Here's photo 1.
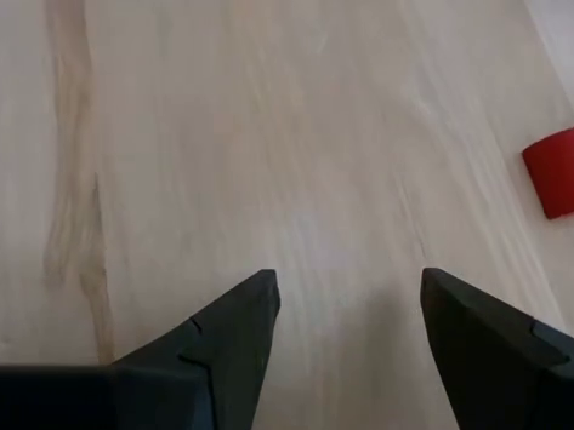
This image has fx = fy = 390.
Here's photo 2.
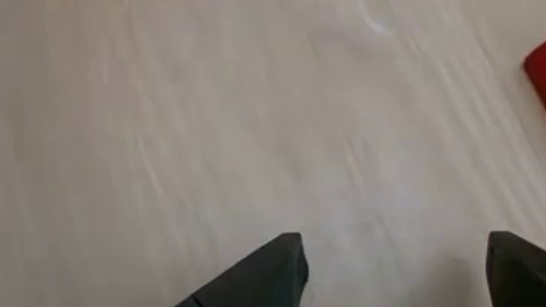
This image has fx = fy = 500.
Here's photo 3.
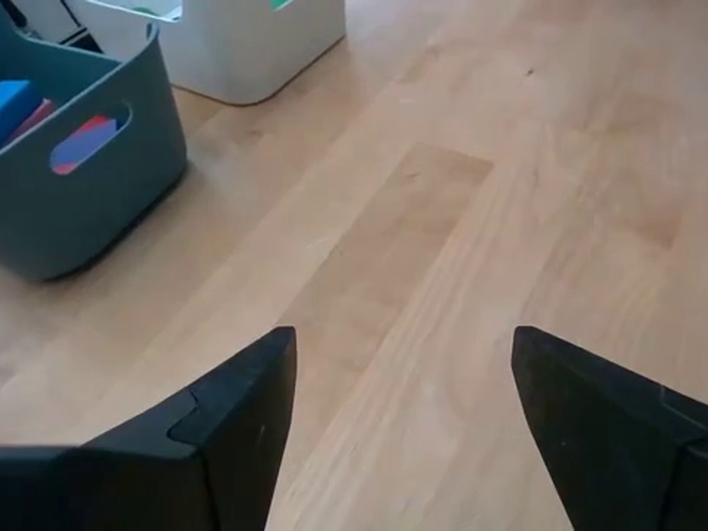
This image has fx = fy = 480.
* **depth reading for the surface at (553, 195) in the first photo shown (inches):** 5.4
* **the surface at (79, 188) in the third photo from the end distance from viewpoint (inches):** 4.2
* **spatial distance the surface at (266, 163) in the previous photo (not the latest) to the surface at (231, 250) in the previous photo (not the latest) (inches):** 0.8
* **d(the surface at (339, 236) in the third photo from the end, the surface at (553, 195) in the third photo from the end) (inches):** 3.4
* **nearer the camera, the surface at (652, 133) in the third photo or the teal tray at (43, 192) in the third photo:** teal tray at (43, 192) in the third photo
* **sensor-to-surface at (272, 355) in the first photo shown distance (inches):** 4.1
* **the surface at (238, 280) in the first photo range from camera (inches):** 4.3
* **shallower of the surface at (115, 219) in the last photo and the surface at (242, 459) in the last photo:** surface at (242, 459) in the last photo
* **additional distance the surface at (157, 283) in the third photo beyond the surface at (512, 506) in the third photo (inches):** 3.2
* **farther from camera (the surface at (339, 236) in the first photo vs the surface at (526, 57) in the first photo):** surface at (526, 57) in the first photo
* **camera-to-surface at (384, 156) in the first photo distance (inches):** 5.2
